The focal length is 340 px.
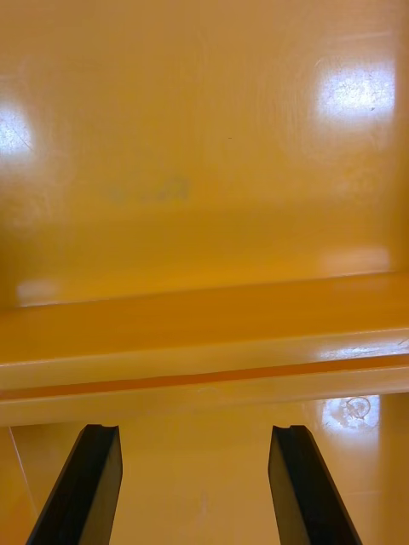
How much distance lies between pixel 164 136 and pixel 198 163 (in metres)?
0.024

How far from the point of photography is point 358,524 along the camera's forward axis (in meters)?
0.272

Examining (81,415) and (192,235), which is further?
(192,235)

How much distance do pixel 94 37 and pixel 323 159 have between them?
142 mm

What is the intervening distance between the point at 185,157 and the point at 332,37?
0.329 ft

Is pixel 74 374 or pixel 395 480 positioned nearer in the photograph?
pixel 74 374

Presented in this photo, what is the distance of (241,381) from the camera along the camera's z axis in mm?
160

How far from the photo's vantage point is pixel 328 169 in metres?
0.196

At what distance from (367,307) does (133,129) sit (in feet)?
0.533

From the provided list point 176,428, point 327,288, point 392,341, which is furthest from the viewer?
point 176,428

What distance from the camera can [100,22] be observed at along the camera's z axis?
17.5cm

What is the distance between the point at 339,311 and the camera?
0.178 meters

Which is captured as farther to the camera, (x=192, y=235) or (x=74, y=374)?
(x=192, y=235)

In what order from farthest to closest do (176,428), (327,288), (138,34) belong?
(176,428) > (327,288) > (138,34)

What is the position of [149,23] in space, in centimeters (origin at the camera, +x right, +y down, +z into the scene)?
(-2.5, -13.1, 17.5)

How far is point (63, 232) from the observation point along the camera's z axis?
208 mm

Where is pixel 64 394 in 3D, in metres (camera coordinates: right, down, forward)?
(-0.065, 0.060, 0.164)

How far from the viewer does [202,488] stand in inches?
10.29

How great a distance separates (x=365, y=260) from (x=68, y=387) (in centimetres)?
18.7

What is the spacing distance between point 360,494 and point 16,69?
37.6 cm

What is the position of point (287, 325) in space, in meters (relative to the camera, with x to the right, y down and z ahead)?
(0.045, 0.027, 0.169)

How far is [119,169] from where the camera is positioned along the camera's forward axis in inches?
7.74

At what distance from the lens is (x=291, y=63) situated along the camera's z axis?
0.180 meters
